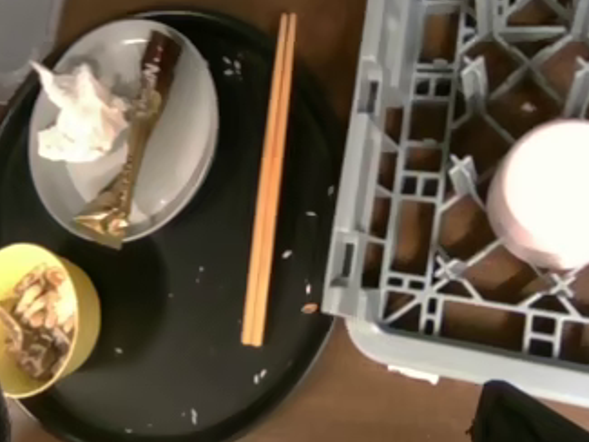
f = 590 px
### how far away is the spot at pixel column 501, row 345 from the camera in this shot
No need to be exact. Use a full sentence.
Seen from the camera, the spot at pixel column 501, row 345 lies at a depth of 15 in.

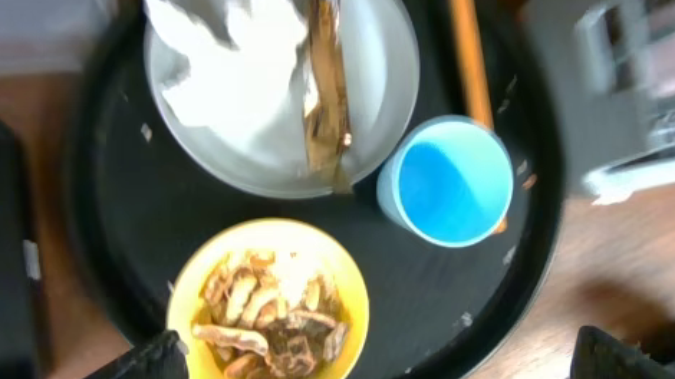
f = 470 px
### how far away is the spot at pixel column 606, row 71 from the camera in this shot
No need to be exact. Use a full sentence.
Seen from the camera, the spot at pixel column 606, row 71 lies at a depth of 13 in.

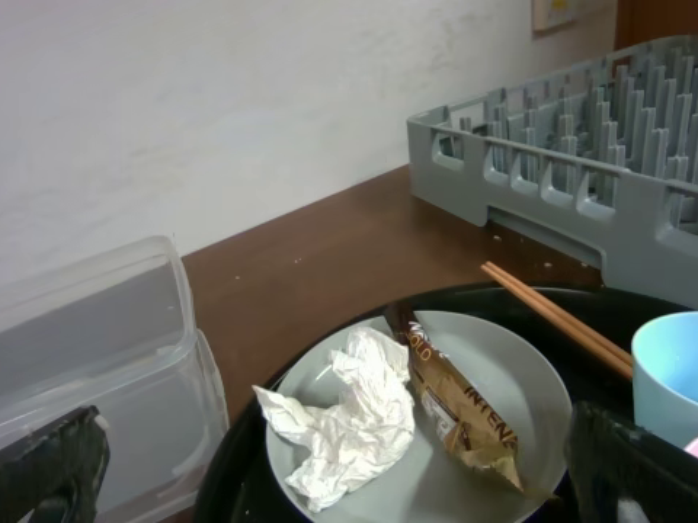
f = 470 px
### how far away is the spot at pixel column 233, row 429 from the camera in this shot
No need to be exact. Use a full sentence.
Seen from the camera, the spot at pixel column 233, row 429 lies at a depth of 12 in.

